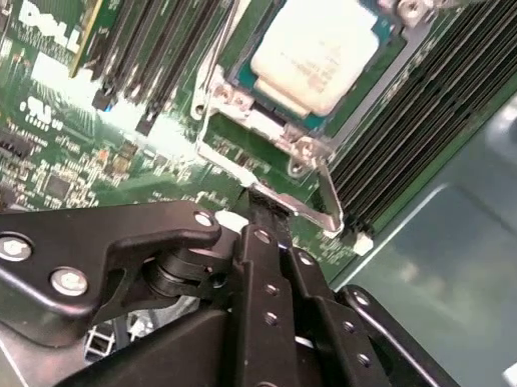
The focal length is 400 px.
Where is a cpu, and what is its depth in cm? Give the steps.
Position in the image: (314, 51)
Edge pixels: (270, 22), (353, 83)
Size in pixels = √((353 - 270)² + (83 - 22)²) = 103 px
Real size ≈ 4.4 cm
Distance from the camera = focal length × real size / size in pixels = 400 × 4.4 / 103 = 17.1 cm
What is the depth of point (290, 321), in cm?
8.6
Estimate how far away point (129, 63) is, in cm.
17.1
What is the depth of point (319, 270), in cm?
12.8
